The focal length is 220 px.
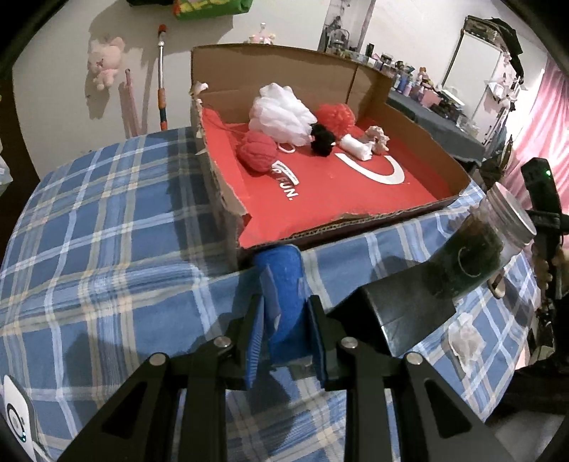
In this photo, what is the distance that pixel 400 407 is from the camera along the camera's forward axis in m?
0.052

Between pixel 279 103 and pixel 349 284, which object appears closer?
pixel 349 284

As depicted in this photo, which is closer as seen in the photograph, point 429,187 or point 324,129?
point 324,129

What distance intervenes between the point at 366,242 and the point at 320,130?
16.6 cm

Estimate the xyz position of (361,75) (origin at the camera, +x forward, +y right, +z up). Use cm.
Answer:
(29.8, 14.3, 32.4)

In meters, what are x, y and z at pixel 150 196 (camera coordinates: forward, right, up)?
(0.193, -0.140, 0.053)

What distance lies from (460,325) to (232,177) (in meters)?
0.278

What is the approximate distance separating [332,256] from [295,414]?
12.5 cm

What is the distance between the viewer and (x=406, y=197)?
27.1 centimetres

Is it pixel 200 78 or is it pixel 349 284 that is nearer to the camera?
pixel 349 284

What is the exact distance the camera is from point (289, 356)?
104 millimetres

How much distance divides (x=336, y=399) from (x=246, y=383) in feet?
0.280

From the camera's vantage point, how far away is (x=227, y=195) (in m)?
0.125

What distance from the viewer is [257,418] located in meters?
0.104

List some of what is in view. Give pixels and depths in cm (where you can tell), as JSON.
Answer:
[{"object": "blue roll", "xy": [283, 284], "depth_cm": 12.2}, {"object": "dark jar", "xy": [473, 252]}, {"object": "cardboard box", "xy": [228, 199], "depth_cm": 12.3}]

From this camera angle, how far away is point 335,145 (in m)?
0.314

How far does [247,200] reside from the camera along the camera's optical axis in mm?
186

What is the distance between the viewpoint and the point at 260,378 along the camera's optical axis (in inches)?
4.79
